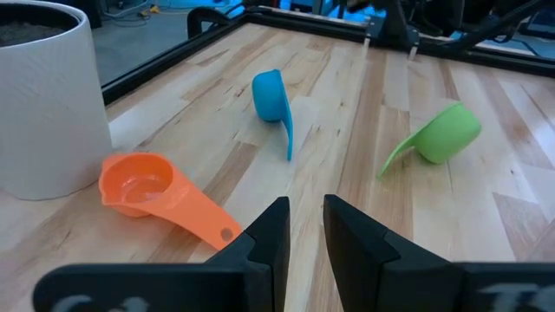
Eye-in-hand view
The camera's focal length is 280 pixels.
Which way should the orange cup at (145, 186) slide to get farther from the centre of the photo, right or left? left
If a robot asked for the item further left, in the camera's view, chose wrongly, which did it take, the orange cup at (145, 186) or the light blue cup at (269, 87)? the light blue cup
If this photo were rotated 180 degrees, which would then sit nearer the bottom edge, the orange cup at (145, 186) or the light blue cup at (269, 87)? the light blue cup
